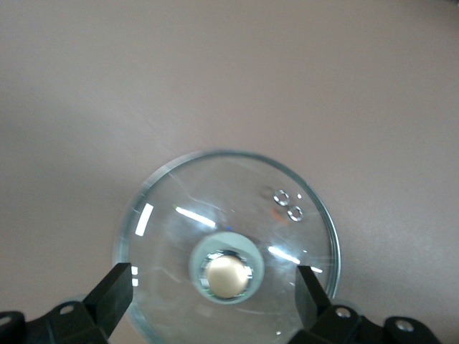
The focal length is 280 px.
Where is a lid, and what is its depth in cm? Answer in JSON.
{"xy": [220, 226], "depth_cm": 30.7}
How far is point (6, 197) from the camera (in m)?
0.310
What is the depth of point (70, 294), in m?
0.306
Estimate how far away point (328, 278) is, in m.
0.303
